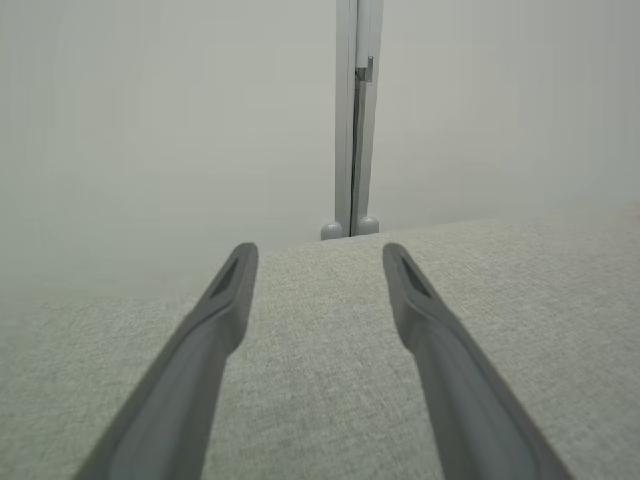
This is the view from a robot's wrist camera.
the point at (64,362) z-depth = 17.3 cm
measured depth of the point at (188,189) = 48.6 cm
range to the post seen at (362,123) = 51.1 cm
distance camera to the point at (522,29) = 50.1 cm
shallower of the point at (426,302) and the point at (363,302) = the point at (426,302)
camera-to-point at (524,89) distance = 55.3 cm
